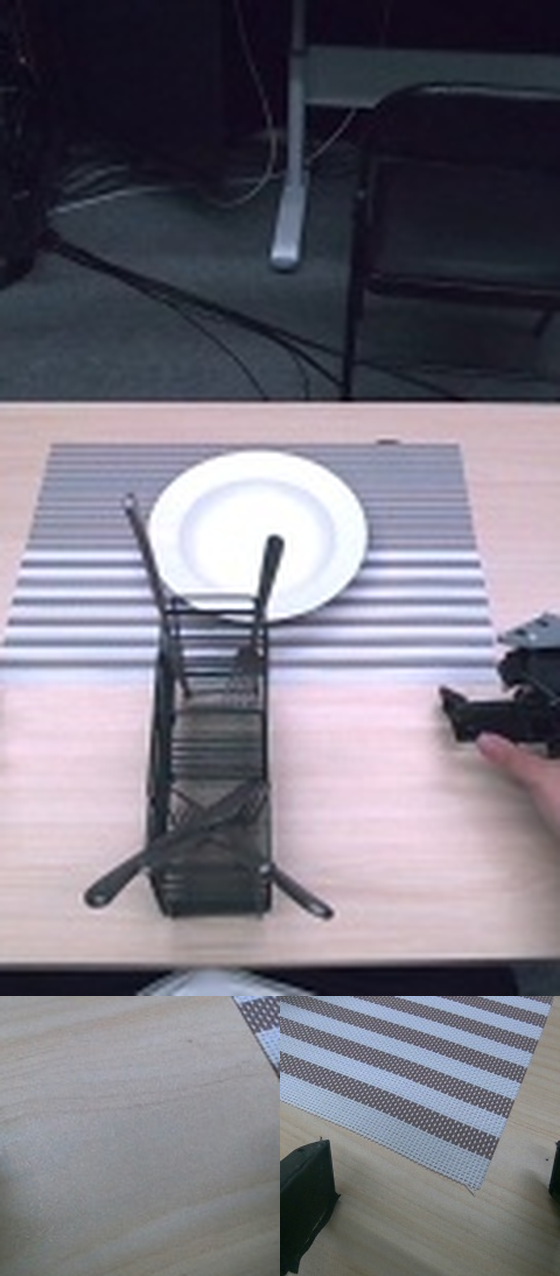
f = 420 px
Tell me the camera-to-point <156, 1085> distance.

approx. 114 mm

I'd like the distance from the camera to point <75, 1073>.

approx. 114 mm

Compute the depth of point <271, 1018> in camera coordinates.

approx. 126 mm

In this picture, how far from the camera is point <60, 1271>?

approx. 94 mm

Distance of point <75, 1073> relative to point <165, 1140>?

approx. 31 mm

